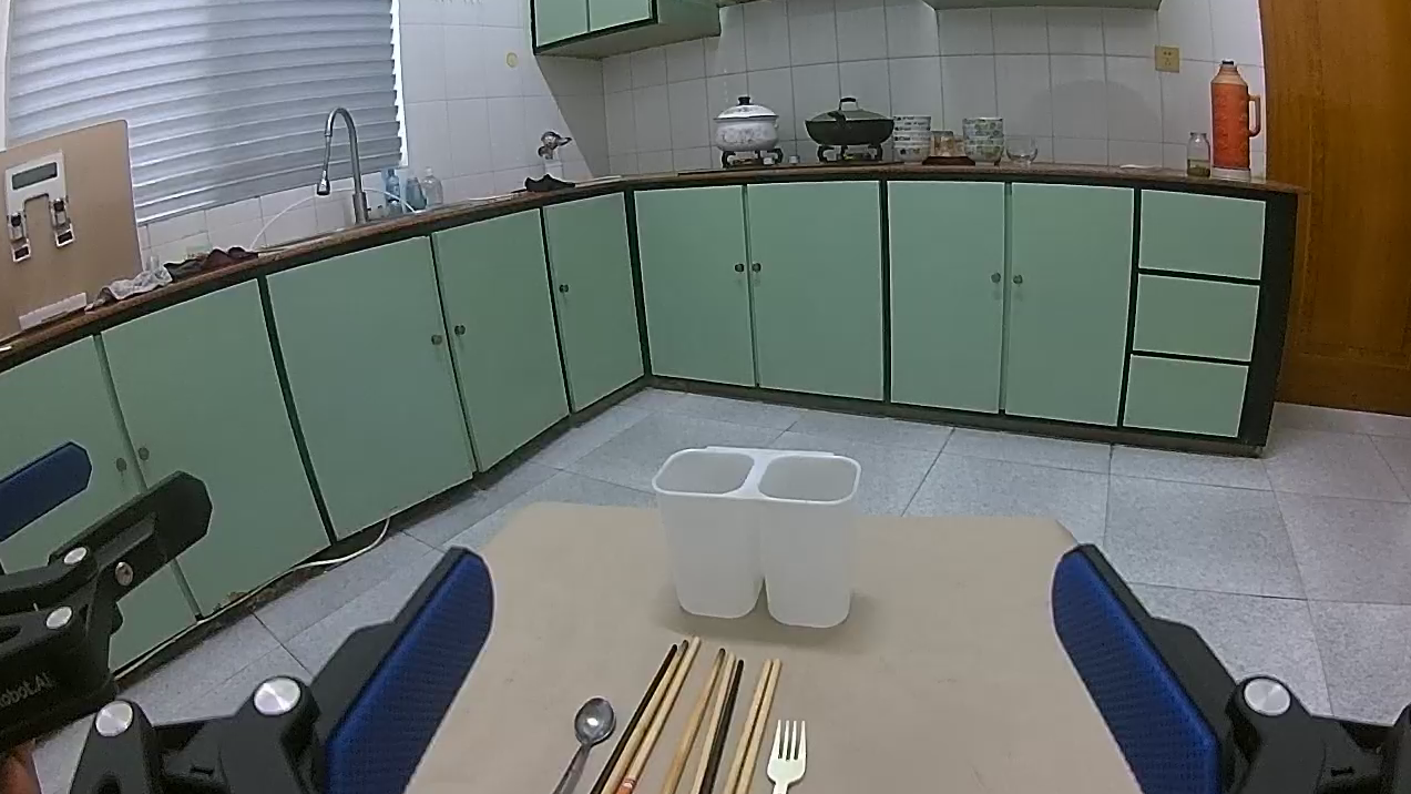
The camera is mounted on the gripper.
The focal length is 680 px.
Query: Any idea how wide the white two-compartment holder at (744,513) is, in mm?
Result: ~141 millimeters
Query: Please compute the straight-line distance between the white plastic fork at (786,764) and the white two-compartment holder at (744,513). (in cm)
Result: ~18.3 centimeters
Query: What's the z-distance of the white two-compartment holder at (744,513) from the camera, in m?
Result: ~0.487 meters
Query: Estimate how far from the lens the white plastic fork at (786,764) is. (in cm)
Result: ~37.9 centimeters
